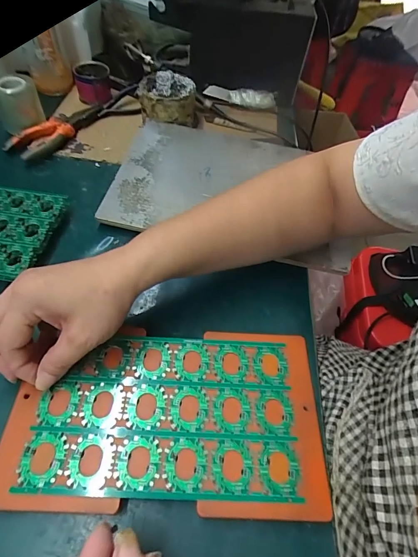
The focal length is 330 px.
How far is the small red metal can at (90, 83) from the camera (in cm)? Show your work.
Edges: (92, 60), (92, 105)
Actual size ≈ 7.6 cm
Apparent size = 105 - 60 = 45 px
Depth = focal length · actual size / apparent size = 330 · 7.6 / 45 = 55.7 cm
